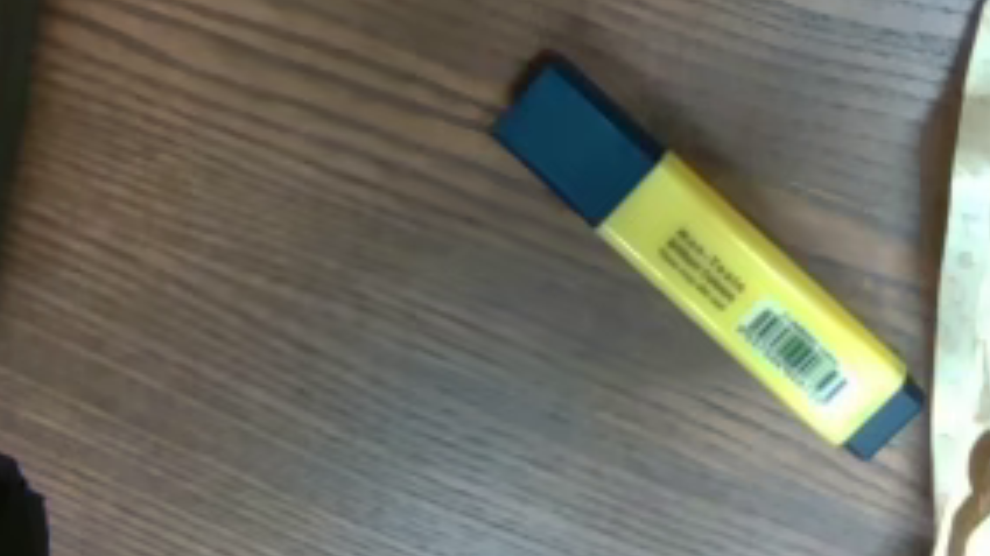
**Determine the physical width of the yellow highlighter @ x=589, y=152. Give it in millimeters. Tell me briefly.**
Probably around 24 millimetres.

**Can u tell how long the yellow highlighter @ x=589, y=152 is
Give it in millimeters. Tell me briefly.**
It comes to about 115 millimetres.

